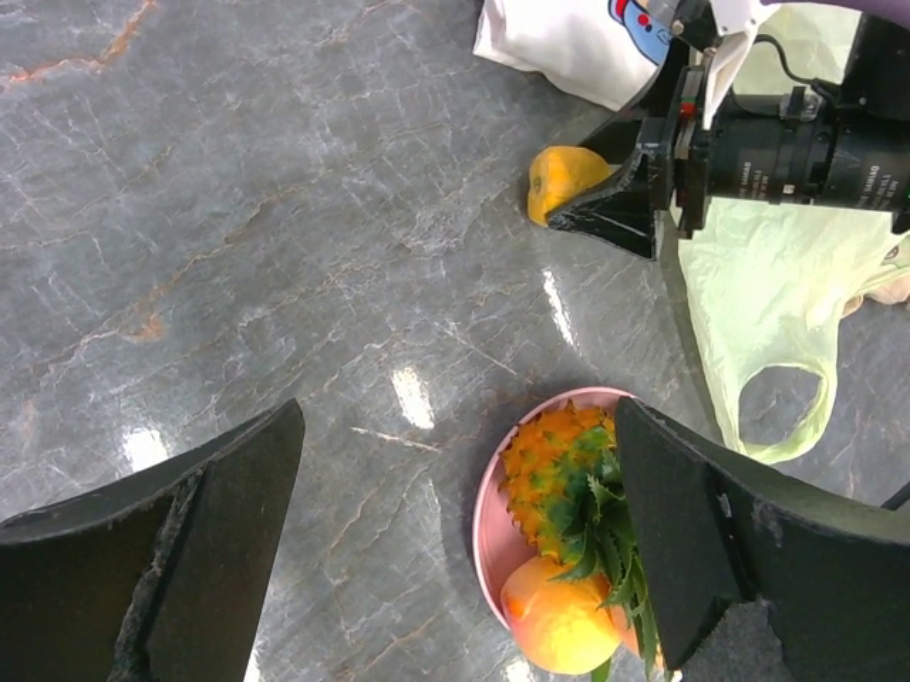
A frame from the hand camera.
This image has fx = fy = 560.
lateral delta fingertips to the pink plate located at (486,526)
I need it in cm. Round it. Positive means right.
+2
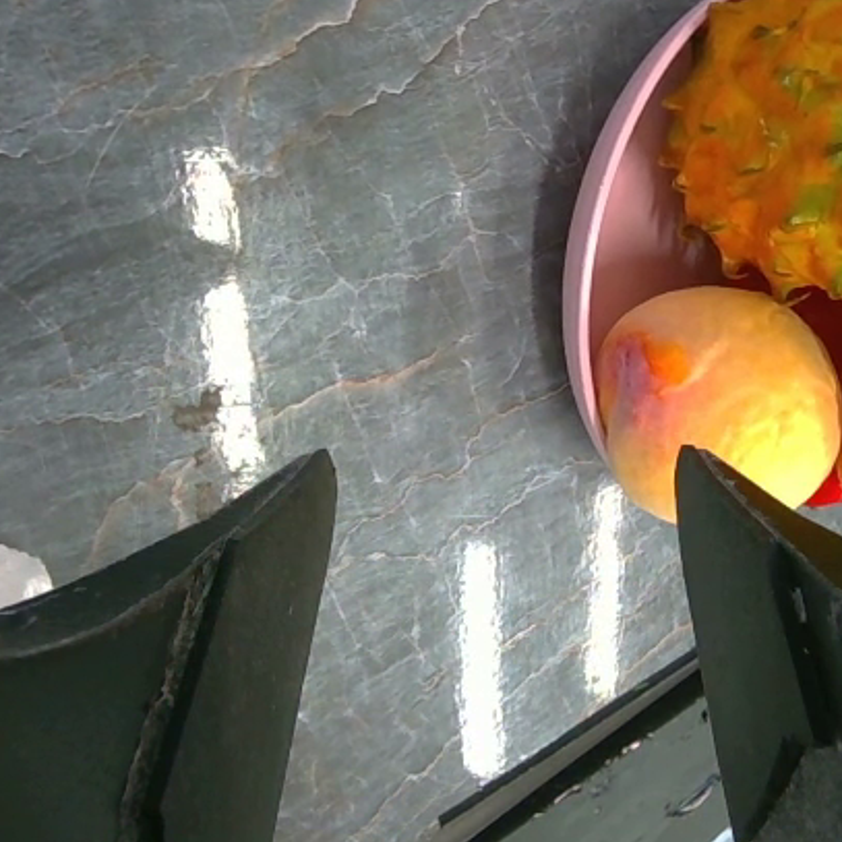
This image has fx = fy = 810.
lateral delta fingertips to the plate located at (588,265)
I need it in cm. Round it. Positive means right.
+2
